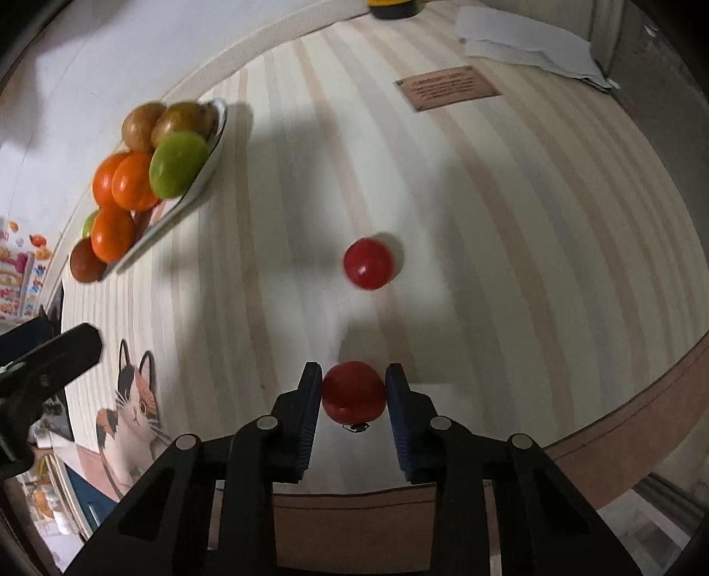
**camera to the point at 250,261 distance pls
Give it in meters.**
That's 0.175 meters.

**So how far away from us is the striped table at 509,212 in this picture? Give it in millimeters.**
I'd estimate 129 millimeters.

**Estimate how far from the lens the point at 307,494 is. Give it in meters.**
About 0.137 meters.

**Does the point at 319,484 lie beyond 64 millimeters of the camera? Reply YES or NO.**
YES

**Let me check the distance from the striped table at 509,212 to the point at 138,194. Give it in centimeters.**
Straight line: 30.0 centimeters.

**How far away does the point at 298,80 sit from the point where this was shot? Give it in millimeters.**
It's 203 millimeters away.

